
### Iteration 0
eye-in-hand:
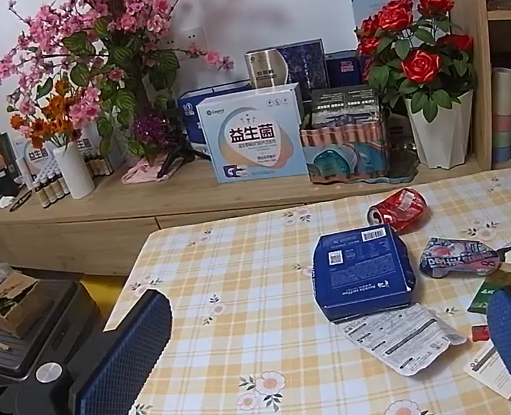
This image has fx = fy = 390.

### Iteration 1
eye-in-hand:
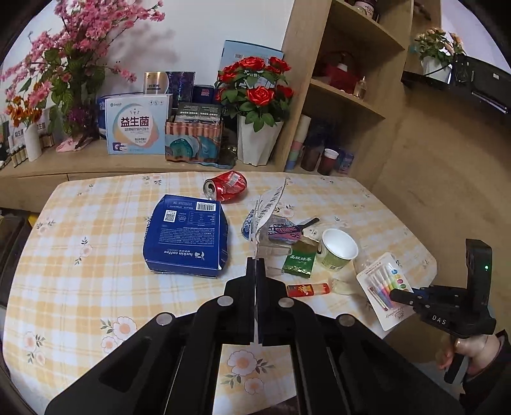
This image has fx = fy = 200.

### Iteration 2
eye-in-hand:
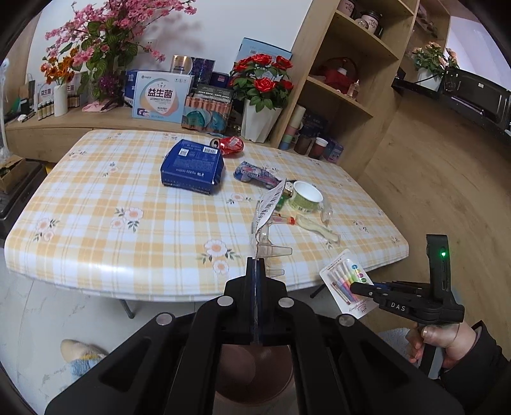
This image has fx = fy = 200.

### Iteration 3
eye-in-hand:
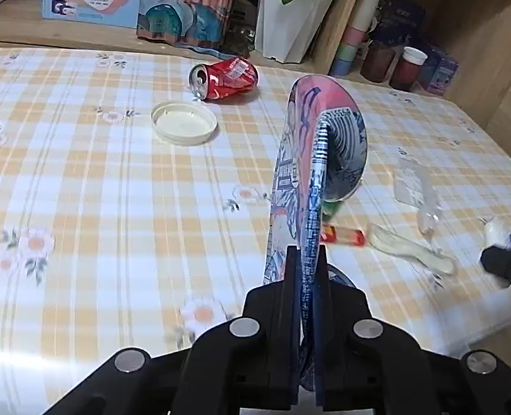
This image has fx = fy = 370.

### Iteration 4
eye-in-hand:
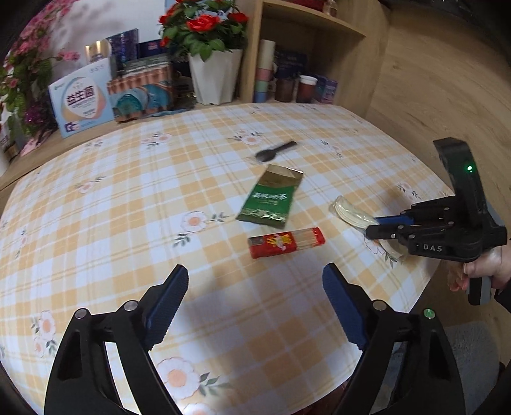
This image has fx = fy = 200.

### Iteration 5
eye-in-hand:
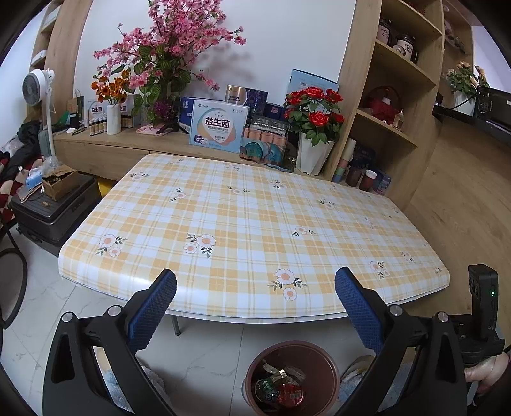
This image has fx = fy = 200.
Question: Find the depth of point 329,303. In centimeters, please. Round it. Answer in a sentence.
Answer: Point 329,303 sits 33cm from the camera.

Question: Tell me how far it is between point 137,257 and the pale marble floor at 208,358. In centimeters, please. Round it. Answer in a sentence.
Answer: The Euclidean distance from point 137,257 to the pale marble floor at 208,358 measures 52cm.

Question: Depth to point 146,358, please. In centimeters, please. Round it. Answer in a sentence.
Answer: Measured from the camera, point 146,358 is 49cm away.

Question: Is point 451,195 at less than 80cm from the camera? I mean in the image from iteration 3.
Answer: Yep.

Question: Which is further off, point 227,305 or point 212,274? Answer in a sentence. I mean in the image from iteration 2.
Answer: From the camera's viewpoint, the farther of point 227,305 and point 212,274 is point 212,274.

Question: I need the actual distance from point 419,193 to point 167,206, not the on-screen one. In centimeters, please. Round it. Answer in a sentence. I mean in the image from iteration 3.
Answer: A straight line from point 419,193 to point 167,206 would be 35cm long.

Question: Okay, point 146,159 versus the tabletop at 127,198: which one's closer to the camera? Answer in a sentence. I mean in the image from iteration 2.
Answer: Depth-wise, of point 146,159 and the tabletop at 127,198, the nearer is the tabletop at 127,198.

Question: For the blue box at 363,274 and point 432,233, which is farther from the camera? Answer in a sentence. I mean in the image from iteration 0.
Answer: Of the blue box at 363,274 and point 432,233, the one with the larger depth is point 432,233.

